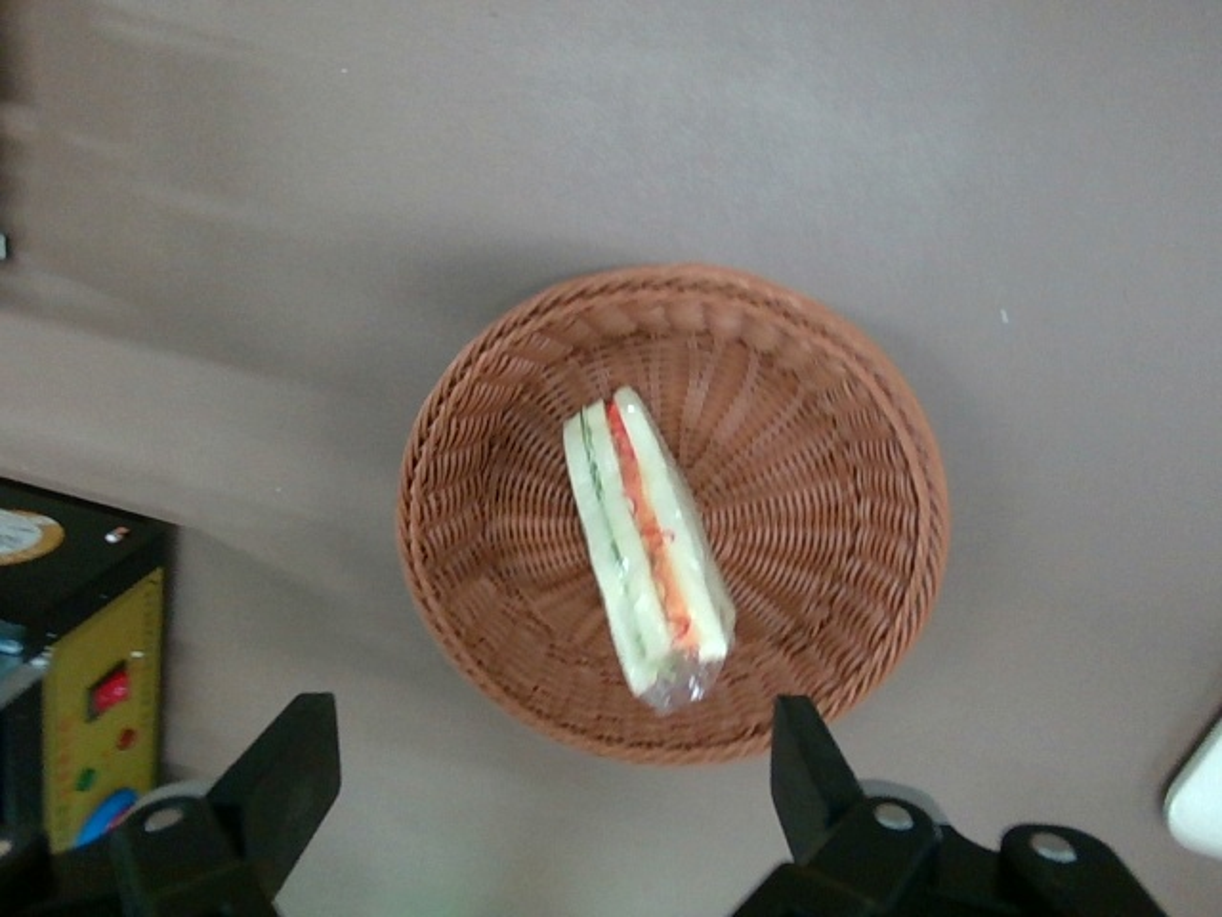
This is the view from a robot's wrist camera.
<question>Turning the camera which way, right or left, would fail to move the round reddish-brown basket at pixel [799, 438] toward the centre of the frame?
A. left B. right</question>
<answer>A</answer>
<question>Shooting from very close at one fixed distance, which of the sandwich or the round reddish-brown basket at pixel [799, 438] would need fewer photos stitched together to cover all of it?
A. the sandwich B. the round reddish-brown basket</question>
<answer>A</answer>
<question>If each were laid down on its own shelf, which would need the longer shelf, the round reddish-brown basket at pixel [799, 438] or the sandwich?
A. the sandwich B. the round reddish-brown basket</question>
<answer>B</answer>
